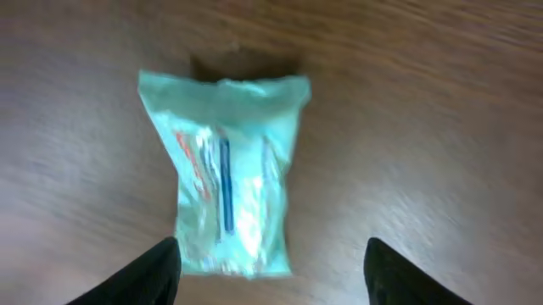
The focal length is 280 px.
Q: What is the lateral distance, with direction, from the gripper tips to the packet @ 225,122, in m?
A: 0.020 meters to the left.
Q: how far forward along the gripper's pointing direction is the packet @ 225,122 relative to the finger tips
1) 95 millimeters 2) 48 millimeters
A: 2
